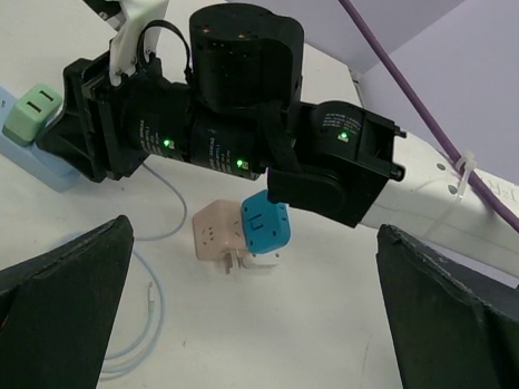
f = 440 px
the green plug at [36, 107] left or right of hand ... Left
the green plug at [36, 107] offset from fingertips along pointing direction ... 7.9 inches
forward distance from the fingertips along the gripper's pointing direction to the blue block at [266, 226] ... 7.1 inches
